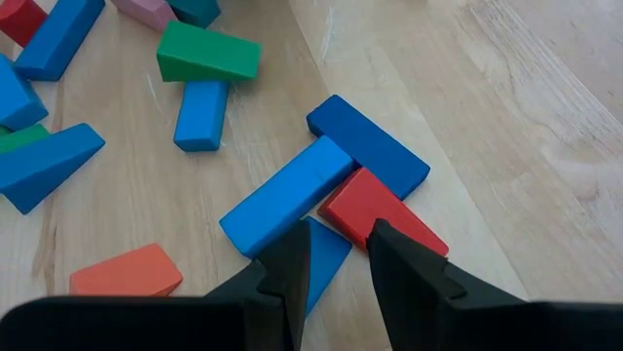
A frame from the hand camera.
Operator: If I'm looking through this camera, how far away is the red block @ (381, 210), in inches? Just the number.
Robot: 6.0
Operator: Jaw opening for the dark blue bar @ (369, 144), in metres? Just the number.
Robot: 0.025
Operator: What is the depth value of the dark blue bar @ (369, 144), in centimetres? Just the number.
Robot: 17.1
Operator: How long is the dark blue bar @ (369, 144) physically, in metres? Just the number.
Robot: 0.073
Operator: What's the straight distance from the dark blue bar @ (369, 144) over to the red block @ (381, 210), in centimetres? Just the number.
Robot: 3.9
